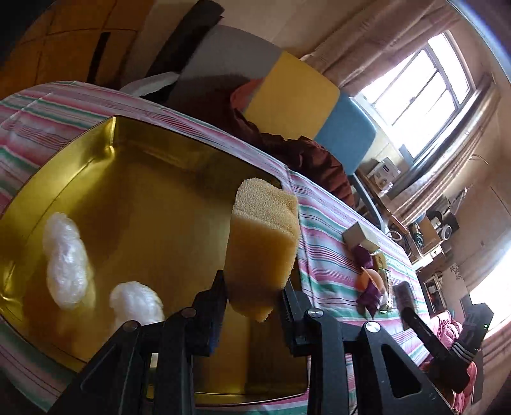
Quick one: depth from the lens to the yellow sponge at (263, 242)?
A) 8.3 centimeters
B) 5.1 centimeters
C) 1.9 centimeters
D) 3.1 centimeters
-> A
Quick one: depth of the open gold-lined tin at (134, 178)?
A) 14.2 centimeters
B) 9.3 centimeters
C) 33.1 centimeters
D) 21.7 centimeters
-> D
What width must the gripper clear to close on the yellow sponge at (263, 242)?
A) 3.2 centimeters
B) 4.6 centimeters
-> A
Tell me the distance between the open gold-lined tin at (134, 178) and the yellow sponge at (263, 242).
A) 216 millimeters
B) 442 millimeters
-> A
